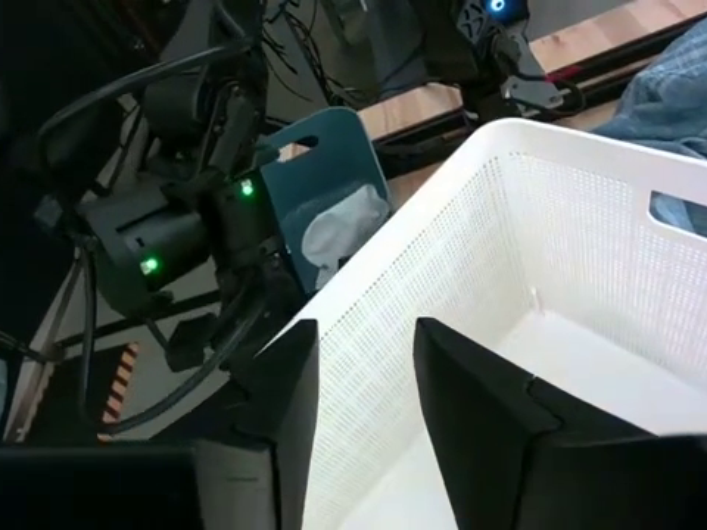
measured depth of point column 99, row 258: 29.0 centimetres
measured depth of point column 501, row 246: 37.1 centimetres
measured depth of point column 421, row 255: 32.1 centimetres
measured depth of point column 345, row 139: 59.1 centimetres
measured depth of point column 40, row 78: 230.0 centimetres
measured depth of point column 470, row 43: 51.0 centimetres
